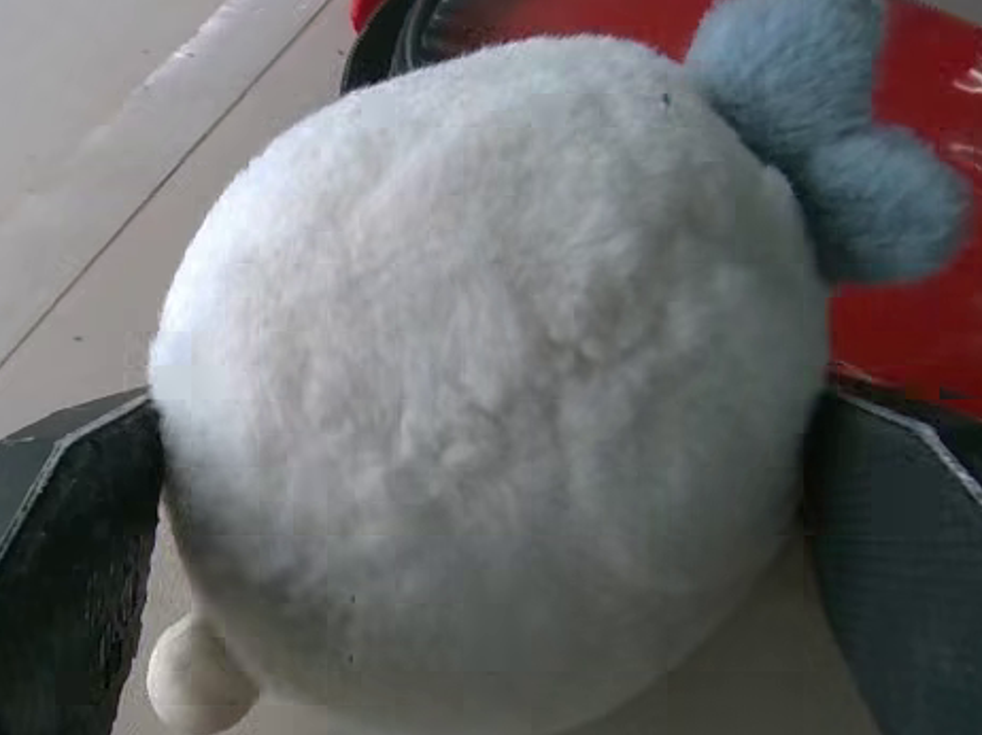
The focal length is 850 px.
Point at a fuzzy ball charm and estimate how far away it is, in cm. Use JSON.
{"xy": [481, 387], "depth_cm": 7.2}
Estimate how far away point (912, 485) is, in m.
0.071
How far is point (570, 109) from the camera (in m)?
0.079
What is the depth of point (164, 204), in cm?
15.7
